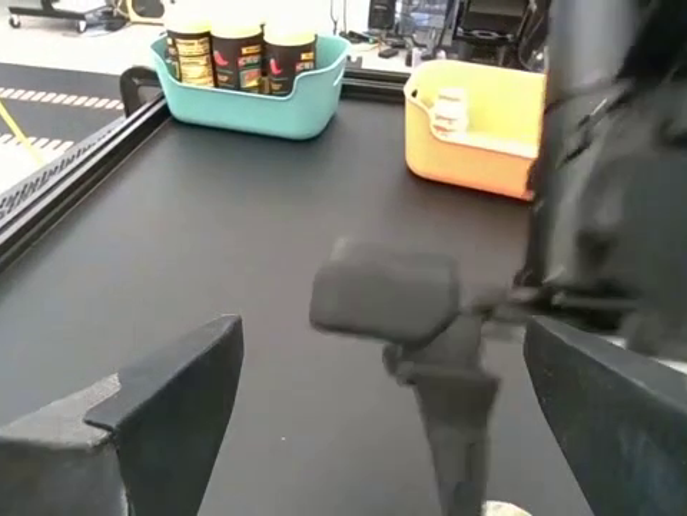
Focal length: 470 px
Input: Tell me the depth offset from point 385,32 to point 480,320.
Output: -3.216 metres
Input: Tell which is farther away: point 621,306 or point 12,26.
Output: point 12,26
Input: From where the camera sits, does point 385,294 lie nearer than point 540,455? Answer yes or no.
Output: yes
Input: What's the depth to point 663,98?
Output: 0.117 metres
